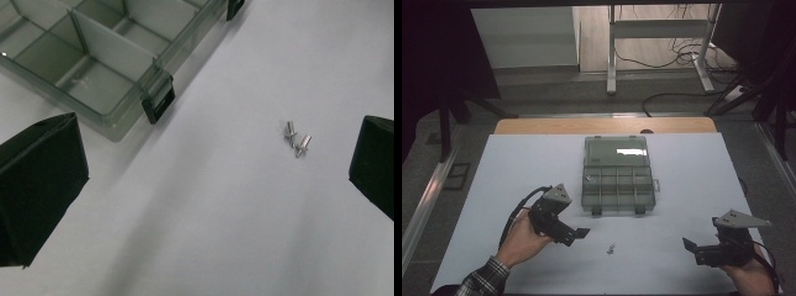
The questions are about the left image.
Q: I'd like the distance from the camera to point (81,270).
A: The estimated depth of point (81,270) from the camera is 15.1 cm.
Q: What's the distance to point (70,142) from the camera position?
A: Point (70,142) has a depth from the camera of 7.7 cm.
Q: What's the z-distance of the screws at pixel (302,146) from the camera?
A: The screws at pixel (302,146) have a depth from the camera of 19.4 cm.
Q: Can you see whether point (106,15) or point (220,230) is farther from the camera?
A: Of point (106,15) and point (220,230), the more remote from the camera is point (106,15).
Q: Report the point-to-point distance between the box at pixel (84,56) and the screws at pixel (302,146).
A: The 3D distance between the box at pixel (84,56) and the screws at pixel (302,146) comes to 17.5 cm.
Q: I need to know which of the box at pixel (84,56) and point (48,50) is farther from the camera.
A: Between point (48,50) and the box at pixel (84,56), the one that lies farther from the camera is the box at pixel (84,56).
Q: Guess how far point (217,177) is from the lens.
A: The photo places point (217,177) at a depth of 18.2 cm.
